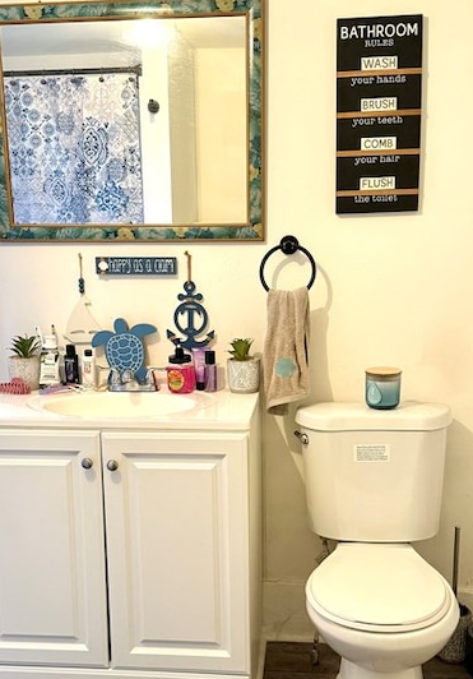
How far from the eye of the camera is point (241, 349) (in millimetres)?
2369

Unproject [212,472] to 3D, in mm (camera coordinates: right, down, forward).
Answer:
(-63, 351, 2029)

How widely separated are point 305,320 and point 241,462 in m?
0.54

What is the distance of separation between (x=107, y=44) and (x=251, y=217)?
2.18ft

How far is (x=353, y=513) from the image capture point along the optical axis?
7.34ft

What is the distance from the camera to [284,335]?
7.60ft

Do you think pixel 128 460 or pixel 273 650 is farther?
pixel 273 650

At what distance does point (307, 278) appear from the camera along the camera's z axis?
244 centimetres

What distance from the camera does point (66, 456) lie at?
2.08 meters

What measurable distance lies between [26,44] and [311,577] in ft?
5.87

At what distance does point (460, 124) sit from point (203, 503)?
1.33 meters

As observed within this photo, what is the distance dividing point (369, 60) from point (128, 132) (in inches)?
29.2

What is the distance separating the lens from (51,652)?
7.07 ft

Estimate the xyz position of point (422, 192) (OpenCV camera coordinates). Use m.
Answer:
(0.56, -0.44, 2.36)

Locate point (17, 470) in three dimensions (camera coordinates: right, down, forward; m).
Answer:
(-0.59, 0.35, 2.10)

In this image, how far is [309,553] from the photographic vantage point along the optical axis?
2.54 metres

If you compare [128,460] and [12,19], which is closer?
[128,460]

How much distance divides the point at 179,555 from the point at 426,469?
752 millimetres

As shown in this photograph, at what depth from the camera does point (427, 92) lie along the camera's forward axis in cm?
232

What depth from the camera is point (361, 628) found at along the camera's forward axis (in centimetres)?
177
